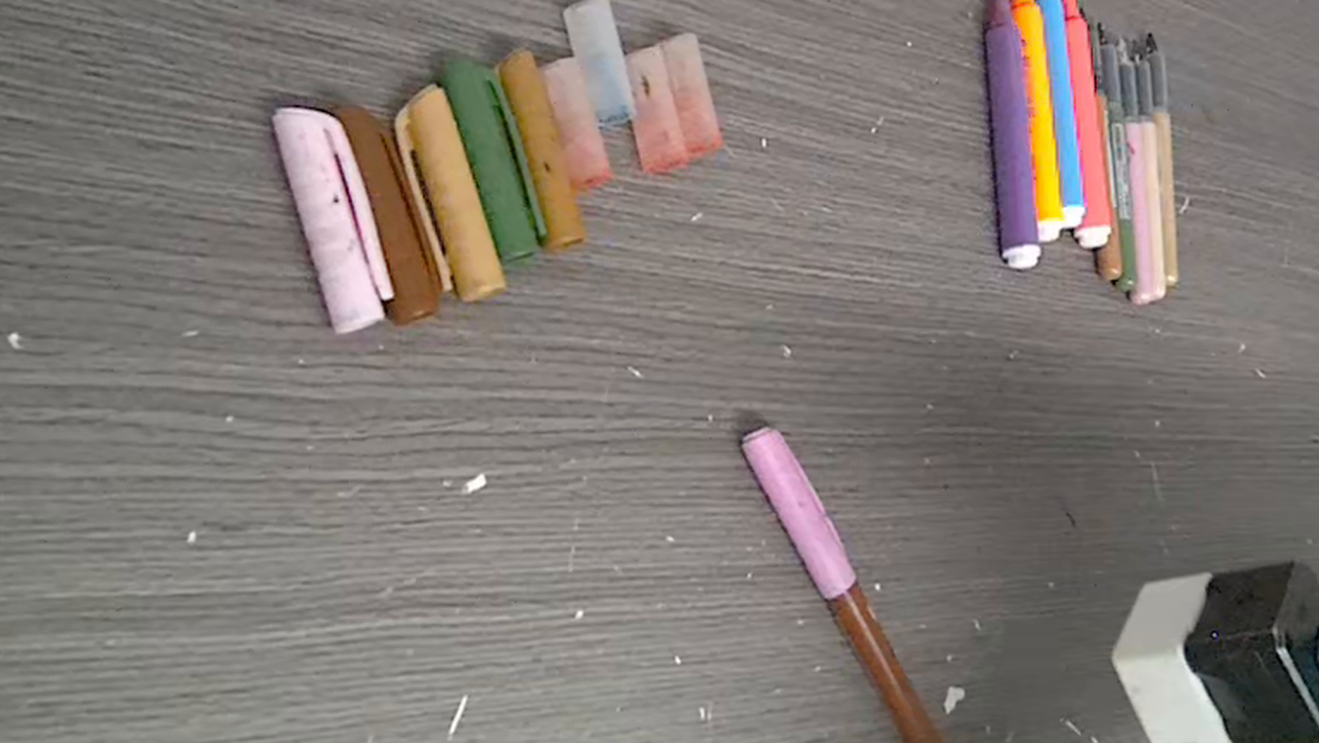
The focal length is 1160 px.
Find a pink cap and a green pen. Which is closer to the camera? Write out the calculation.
Pink cap: pixel (769, 450), depth ~ 37.8 cm
Green pen: pixel (480, 111), depth ~ 34.0 cm
Comparison: 34.0 < 37.8
Closer: green pen
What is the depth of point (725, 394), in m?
0.385
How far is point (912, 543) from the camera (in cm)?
42.1
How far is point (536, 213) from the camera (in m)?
0.344
